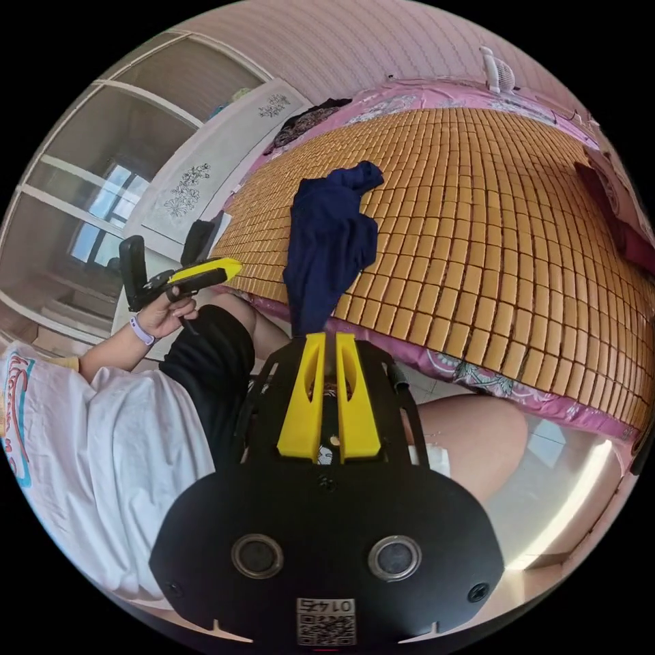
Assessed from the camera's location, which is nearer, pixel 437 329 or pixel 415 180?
pixel 437 329

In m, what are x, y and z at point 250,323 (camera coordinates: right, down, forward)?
(-0.234, -0.031, 0.539)

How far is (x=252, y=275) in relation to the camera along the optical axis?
0.45 meters

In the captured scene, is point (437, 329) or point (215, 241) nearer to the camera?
point (437, 329)

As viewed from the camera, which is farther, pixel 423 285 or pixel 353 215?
pixel 353 215

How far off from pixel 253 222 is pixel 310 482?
729 mm

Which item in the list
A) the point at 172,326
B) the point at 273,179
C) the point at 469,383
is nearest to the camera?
the point at 469,383

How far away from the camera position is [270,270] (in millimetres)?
411

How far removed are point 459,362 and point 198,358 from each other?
1.461ft

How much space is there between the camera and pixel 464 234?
0.20 m

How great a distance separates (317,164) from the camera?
475mm

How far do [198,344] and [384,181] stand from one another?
522 mm

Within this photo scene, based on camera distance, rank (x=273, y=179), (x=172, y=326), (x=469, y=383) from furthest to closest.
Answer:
(x=273, y=179) → (x=172, y=326) → (x=469, y=383)

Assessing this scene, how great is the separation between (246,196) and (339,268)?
0.89m

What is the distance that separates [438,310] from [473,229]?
0.440 feet

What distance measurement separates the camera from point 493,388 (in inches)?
6.86

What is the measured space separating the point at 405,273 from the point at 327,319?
5.17 inches

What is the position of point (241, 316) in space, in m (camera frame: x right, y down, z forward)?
(-0.251, -0.050, 0.513)

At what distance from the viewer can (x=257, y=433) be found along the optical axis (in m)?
0.06

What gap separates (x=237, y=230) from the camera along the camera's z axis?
64.4cm

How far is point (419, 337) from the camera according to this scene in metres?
0.21

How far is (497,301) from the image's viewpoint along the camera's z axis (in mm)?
167

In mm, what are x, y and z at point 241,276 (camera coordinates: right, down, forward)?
(-246, -160, 491)
